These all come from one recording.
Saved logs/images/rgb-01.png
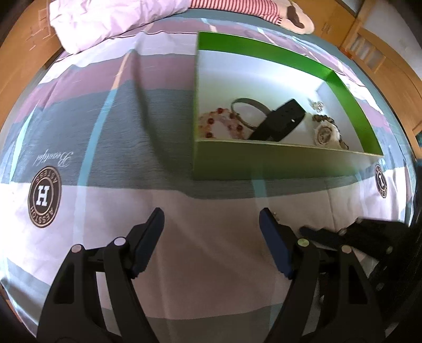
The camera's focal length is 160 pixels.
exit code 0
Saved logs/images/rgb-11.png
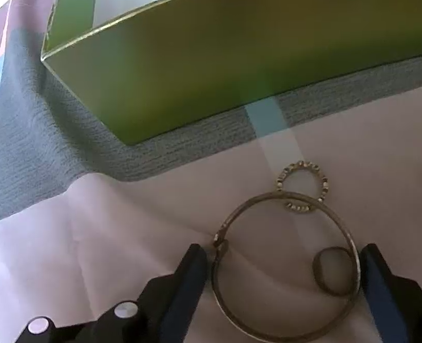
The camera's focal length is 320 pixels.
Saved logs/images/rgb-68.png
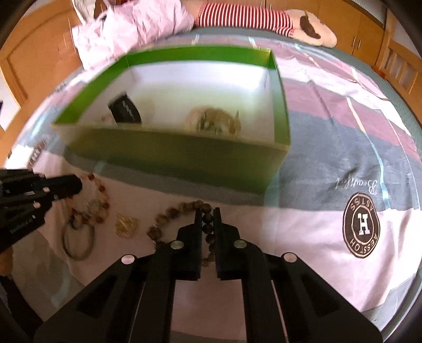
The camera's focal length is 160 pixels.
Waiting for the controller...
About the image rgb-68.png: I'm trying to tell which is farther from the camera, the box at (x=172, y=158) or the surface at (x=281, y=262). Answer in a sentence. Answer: The box at (x=172, y=158) is the farther one.
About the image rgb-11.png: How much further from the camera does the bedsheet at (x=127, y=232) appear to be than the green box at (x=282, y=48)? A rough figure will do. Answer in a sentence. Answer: I'd say 0.02 m.
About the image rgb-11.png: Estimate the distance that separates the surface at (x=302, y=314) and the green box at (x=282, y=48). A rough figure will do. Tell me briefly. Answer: Just about 0.10 m.
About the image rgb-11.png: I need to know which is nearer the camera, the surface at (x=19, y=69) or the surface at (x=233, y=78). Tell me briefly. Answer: The surface at (x=233, y=78), it seems.
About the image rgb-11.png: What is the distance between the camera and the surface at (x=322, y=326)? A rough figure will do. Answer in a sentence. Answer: Its depth is about 0.11 m.
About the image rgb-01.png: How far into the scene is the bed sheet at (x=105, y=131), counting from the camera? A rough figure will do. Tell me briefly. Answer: Roughly 0.17 m.
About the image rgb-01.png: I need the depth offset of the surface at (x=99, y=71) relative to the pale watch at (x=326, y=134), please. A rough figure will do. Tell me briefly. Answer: by 0.03 m
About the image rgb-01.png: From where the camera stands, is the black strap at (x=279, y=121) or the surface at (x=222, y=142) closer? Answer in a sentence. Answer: The surface at (x=222, y=142) is the nearer one.
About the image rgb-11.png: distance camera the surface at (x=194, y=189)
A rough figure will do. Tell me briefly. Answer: 0.14 m, roughly.
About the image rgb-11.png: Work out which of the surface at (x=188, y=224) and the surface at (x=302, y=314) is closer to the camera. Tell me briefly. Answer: The surface at (x=302, y=314), I think.
